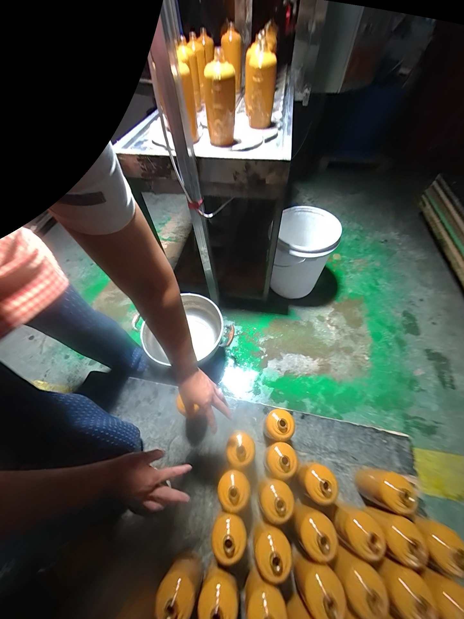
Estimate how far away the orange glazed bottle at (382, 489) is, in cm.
58.9
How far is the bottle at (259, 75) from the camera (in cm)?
69.3
